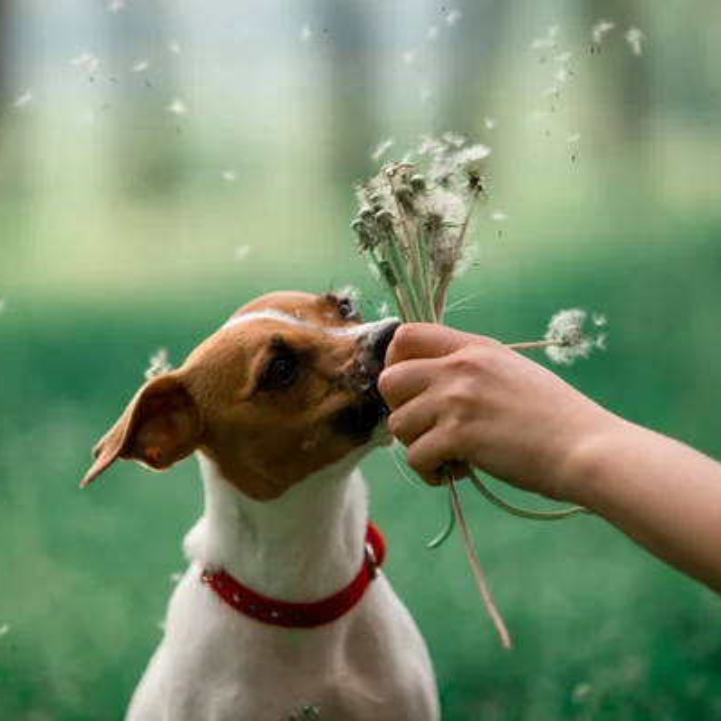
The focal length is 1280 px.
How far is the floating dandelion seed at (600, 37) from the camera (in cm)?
277.3
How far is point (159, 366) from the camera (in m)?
2.00
